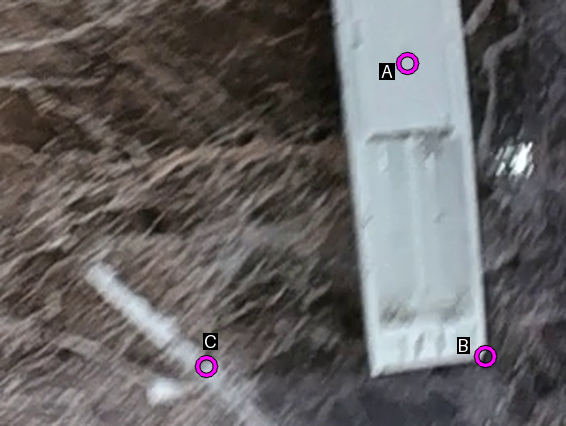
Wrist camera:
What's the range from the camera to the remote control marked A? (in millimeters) 148 mm
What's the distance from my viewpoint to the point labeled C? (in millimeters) 186 mm
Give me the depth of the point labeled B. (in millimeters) 182 mm
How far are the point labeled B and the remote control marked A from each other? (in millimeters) 90 mm
